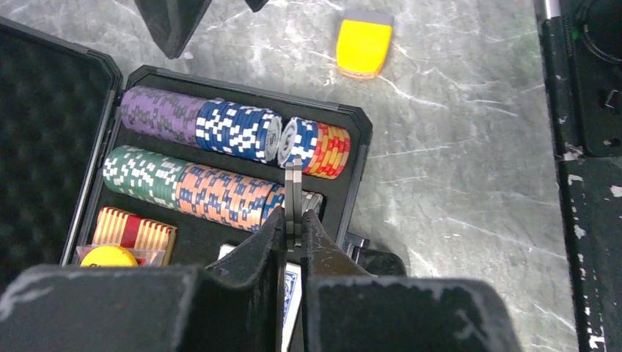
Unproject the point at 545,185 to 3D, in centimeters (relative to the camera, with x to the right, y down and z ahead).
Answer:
(18.9, 0.6, 25.1)

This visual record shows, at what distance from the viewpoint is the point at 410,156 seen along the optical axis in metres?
0.271

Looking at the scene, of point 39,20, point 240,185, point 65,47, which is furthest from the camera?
point 39,20

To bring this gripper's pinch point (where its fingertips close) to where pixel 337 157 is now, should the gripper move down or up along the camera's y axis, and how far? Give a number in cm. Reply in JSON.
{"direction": "up", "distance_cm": 3.2}

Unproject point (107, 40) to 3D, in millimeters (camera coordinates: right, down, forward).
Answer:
(-217, -147, 335)

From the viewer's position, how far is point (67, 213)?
0.878ft

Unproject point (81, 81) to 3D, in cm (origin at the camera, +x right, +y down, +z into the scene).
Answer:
(-19.2, -8.0, 26.2)

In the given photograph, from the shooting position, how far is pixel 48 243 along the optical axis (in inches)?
10.42

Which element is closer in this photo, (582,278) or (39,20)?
(582,278)

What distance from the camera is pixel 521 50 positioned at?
263mm

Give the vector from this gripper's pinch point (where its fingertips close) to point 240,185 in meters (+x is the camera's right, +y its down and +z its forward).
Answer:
(-0.044, -0.012, 0.076)

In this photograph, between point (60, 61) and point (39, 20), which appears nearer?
point (60, 61)

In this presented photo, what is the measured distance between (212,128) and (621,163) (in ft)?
1.027

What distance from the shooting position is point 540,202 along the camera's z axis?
25.1 cm

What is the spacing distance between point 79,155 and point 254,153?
0.528ft

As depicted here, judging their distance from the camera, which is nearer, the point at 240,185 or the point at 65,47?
the point at 240,185

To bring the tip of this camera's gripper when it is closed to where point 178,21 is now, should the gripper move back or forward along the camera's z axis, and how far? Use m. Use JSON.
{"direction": "back", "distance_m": 0.021}

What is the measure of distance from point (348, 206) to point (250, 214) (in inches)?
2.69

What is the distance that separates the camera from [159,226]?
9.40 inches

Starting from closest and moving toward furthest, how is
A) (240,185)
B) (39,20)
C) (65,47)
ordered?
1. (240,185)
2. (65,47)
3. (39,20)

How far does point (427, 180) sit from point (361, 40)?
130 millimetres

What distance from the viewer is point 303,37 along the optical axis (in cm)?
29.7

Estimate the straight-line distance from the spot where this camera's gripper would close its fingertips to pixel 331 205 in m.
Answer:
0.079

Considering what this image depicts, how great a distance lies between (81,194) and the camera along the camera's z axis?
25.8 centimetres

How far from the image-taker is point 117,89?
0.878 feet

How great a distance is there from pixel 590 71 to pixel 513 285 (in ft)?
0.584

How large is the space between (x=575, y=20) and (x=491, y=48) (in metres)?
0.061
